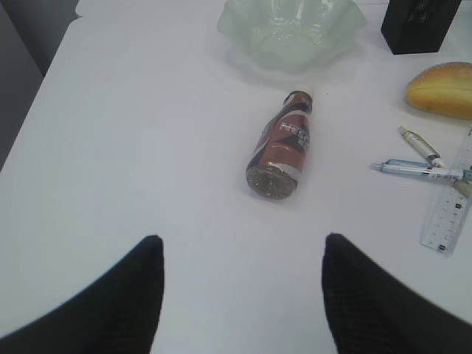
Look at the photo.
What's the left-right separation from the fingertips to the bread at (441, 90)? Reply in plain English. Close to 24.9 cm to the right.
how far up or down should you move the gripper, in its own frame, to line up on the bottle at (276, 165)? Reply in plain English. The gripper should go 6.1 cm down.
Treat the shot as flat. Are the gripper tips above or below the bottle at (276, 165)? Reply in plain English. In the shot, the gripper tips are below the bottle at (276, 165).
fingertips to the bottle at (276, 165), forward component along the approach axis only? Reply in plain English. The bottle at (276, 165) is 24.4 cm ahead.
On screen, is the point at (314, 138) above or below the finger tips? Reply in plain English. The point at (314, 138) appears above the finger tips in the photo.
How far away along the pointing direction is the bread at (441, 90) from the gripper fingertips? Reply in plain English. About 35.6 cm along the axis.
